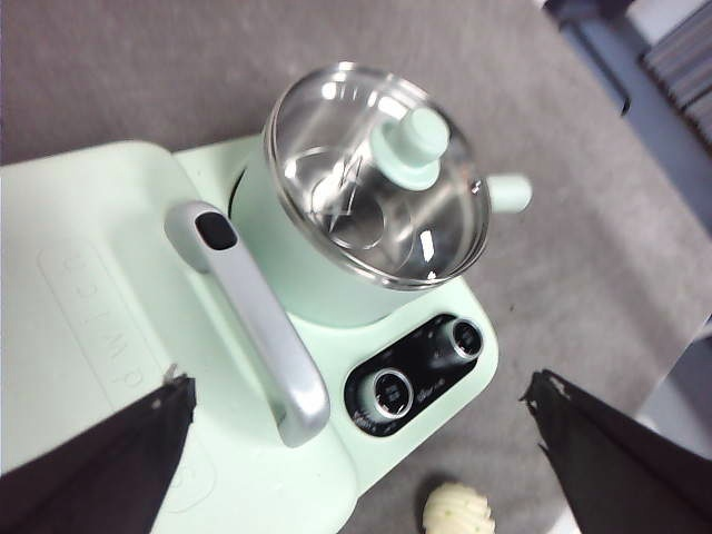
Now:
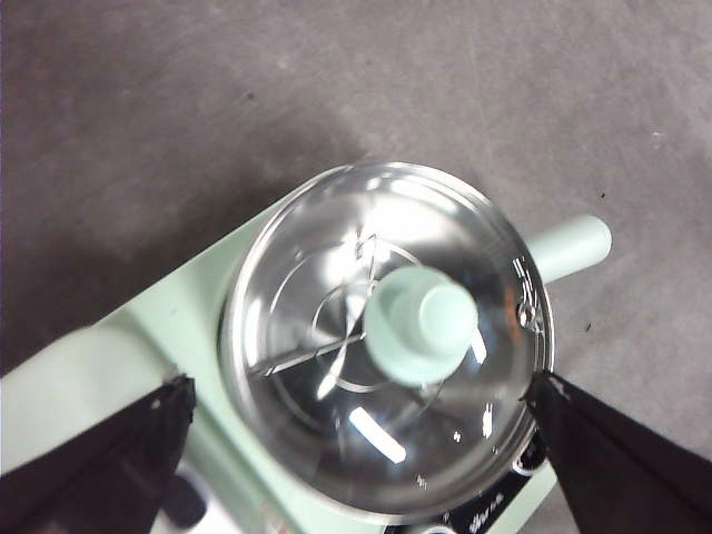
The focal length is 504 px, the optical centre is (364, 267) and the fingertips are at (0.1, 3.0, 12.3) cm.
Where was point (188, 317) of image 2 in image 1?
[211, 182]
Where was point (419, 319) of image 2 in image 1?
[410, 130]
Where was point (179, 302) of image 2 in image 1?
[205, 170]
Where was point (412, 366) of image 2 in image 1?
[404, 172]
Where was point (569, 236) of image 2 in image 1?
[501, 184]
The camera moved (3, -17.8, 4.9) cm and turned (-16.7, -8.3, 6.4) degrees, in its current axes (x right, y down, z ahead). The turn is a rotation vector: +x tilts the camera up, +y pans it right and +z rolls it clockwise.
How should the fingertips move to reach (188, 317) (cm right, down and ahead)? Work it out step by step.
Same point in image 1: (211, 182)
Lens distortion: small
With the camera's turn undone = (211, 182) rotated by (16.7, 8.3, -6.4) degrees = (261, 40)
Parallax in y = 40 − 317 = -277 px
Pixels from centre = 40 − 267 = -227 px
Depth = (focal length × move down − pixels from centre × move ahead) / parallax = (504 × (-17.8) − (-227) × 4.9) / (-277) = (-8971.2 − (-1112.3)) / (-277) = -7858.9 / (-277) = 28.4 cm
Right of the camera = (x − centre x) × depth / focal length = (188 − 364) × 28.4 / 504 = -9.9 cm
Down from the camera = (y − centre y) × depth / focal length = (317 − 267) × 28.4 / 504 = 2.8 cm
From the fingertips = (right, down, depth) − fingertips = (-9.9, 2.8, 28.4) − (0.1, 3.0, 12.3) = (-10.0, -0.2, 16.1) cm
Would closing now pinch that exact spot? no
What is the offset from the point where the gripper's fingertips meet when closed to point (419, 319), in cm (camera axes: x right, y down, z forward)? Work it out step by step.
Same point in image 1: (410, 130)
Lens distortion: small
With the camera's turn undone = (410, 130) rotated by (16.7, 8.3, -6.4) degrees = (470, -62)
Parallax in y = -62 − 319 = -381 px
Pixels from centre = -62 − 267 = -329 px
Depth = (focal length × move down − pixels from centre × move ahead) / parallax = (504 × (-17.8) − (-329) × 4.9) / (-381) = (-8971.2 − (-1612.1)) / (-381) = -7359.1 / (-381) = 19.3 cm
Right of the camera = (x − centre x) × depth / focal length = (419 − 364) × 19.3 / 504 = 2.1 cm
Down from the camera = (y − centre y) × depth / focal length = (319 − 267) × 19.3 / 504 = 2.0 cm
From the fingertips = (right, down, depth) − fingertips = (2.1, 2.0, 19.3) − (0.1, 3.0, 12.3) = (2.0, -1.0, 7.0) cm
Would closing now pinch that exact spot? no
